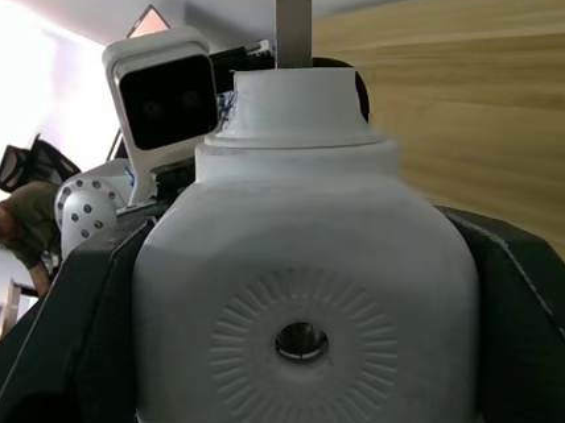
I'm wondering how far point (511, 21) is from point (248, 274).
(a) 39 centimetres
(b) 18 centimetres

a

Taking point (248, 274) as the closer one, how much farther is point (511, 21)?
(a) 31 centimetres
(b) 19 centimetres
(c) 52 centimetres

a

When you look at this picture and think about how far things are from the camera, which would you say is nearer, point (288, 28) or point (65, 208)?
(a) point (288, 28)
(b) point (65, 208)

a

the camera and point (258, 189) more than 5.4 centimetres apart?
(a) No
(b) Yes

b

Between point (288, 28) and point (209, 402), what's the distance?
(a) 7 centimetres
(b) 14 centimetres
(c) 3 centimetres

a

